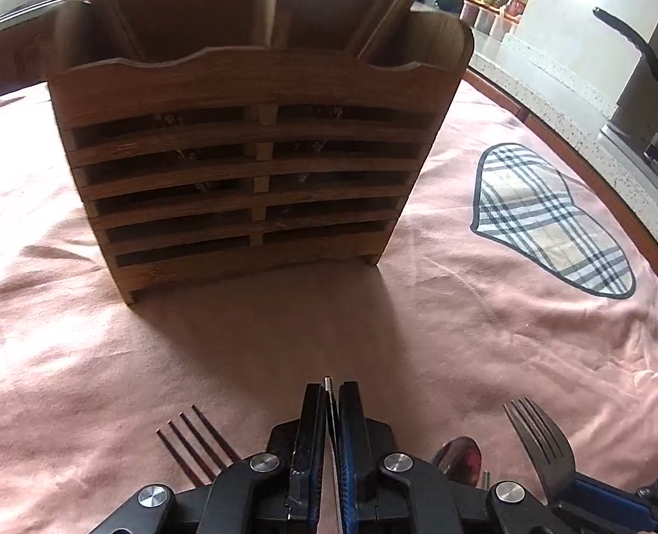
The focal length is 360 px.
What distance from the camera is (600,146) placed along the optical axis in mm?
353

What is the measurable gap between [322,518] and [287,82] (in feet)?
0.511

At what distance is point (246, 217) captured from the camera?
15.0cm

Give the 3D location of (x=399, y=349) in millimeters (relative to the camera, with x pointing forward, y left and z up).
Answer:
(172, -35, -40)

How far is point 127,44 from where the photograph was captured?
10.9cm

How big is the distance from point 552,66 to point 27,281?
97.2cm

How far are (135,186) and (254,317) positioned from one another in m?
0.082

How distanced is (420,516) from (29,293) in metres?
0.200

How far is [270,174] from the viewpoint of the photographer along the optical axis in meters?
0.135

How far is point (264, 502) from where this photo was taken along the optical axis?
6.5 cm

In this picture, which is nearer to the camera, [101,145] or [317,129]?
[101,145]

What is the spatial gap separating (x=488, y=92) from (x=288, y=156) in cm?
53.5

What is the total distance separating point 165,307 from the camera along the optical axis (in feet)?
0.525

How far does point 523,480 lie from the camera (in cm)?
13.4

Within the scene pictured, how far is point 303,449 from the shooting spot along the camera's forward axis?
8.1 cm

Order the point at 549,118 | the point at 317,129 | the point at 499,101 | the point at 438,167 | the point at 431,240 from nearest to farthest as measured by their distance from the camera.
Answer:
the point at 317,129 → the point at 431,240 → the point at 438,167 → the point at 549,118 → the point at 499,101

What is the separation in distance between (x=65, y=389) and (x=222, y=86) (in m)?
0.136

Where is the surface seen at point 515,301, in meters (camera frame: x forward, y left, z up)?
(0.210, -0.119, -0.020)

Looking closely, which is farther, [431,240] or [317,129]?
[431,240]

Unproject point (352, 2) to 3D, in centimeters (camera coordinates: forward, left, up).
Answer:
(13.7, -1.1, 12.5)

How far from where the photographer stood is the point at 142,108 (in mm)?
95

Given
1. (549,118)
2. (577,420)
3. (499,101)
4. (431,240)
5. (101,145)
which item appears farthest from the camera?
(499,101)
